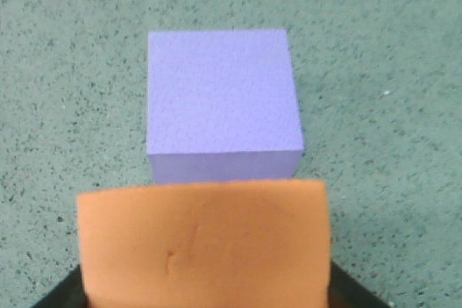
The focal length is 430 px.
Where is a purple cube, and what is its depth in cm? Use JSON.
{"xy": [224, 114], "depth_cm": 16.9}
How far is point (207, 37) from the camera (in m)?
0.186
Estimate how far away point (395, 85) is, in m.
0.249
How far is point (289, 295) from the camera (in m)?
0.094
